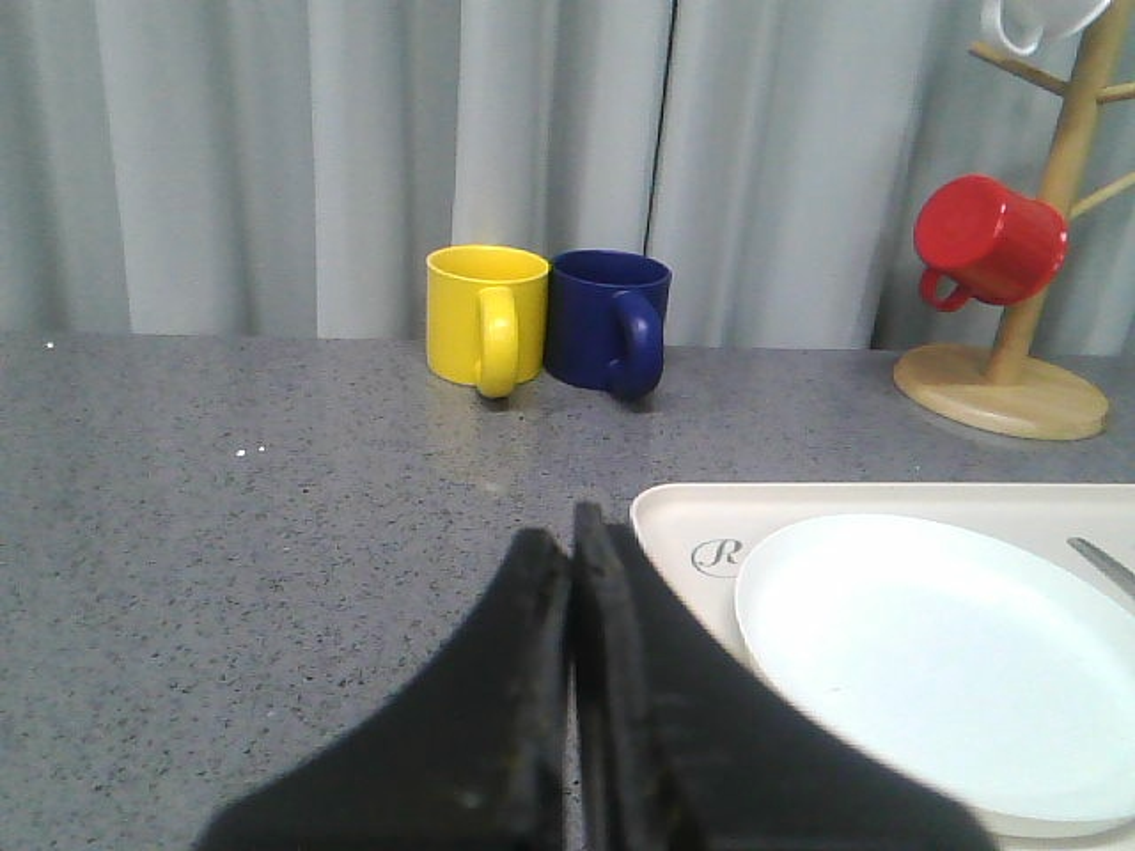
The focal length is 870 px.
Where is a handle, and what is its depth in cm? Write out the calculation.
Position in the image: (499, 309)
Edge pixels: (498, 288), (498, 398)
Apparent size = 398 - 288 = 110 px
True size ≈ 7.4 cm
Distance = focal length * true size / apparent size = 870 * 7.4 / 110 = 58.5 cm
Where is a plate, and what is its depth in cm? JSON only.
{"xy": [944, 648], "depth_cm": 39.4}
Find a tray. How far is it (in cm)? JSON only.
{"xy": [696, 530], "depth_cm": 46.9}
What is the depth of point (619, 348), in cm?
60.5
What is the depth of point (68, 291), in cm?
68.5
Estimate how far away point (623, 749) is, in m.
0.081
